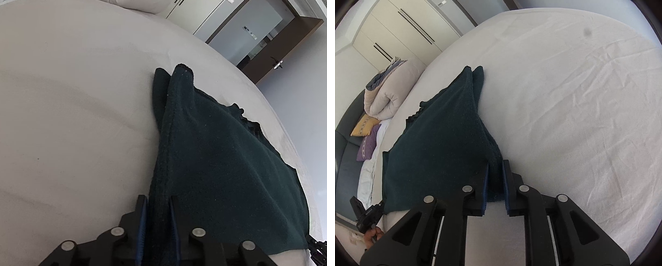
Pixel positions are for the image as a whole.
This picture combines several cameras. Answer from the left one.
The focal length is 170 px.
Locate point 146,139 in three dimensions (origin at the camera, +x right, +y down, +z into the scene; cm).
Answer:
(-1.6, 0.6, 15.1)

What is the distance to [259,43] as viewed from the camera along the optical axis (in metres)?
3.099

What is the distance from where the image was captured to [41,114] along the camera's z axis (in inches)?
4.15

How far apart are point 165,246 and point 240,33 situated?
4.026 metres

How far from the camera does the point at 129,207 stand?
101mm

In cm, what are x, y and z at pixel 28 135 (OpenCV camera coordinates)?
(-9.5, -0.2, 8.9)

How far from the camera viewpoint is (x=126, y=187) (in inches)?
4.30

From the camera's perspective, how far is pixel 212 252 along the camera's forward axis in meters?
0.055

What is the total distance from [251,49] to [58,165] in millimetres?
4325

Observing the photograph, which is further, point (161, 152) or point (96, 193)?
point (161, 152)

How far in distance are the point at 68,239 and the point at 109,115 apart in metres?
0.106

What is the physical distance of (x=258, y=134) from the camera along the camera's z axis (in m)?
0.354

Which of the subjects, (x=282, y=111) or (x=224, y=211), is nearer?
(x=224, y=211)

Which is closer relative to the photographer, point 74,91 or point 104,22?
point 74,91

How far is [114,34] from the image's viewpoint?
0.297 metres

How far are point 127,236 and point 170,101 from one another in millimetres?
139

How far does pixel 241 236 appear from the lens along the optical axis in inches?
5.08
